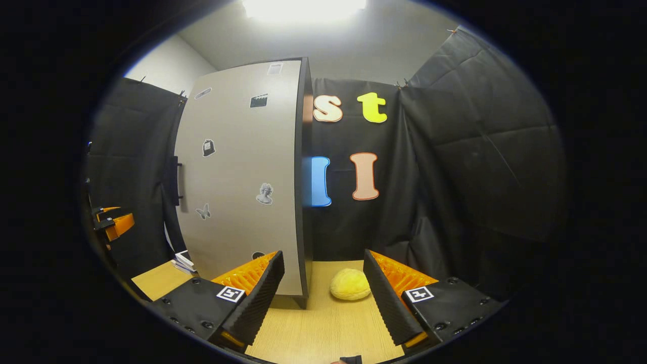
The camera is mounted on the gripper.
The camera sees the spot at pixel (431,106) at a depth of 59 cm.
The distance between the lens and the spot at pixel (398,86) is 90 cm.
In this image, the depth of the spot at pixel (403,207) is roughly 88 cm.
